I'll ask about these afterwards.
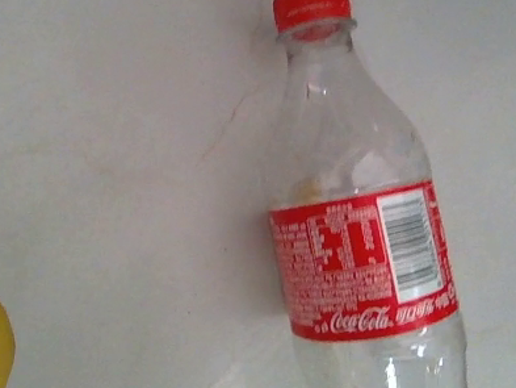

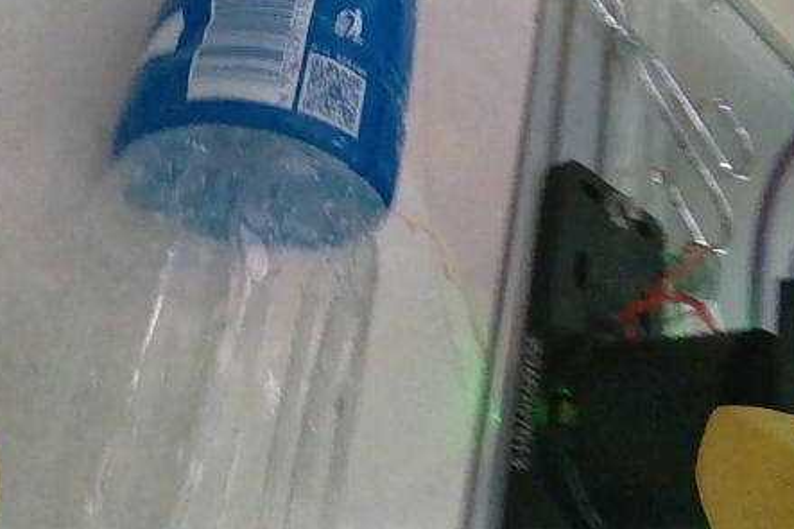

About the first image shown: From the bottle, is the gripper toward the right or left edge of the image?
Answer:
left
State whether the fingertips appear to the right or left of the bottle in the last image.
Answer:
right
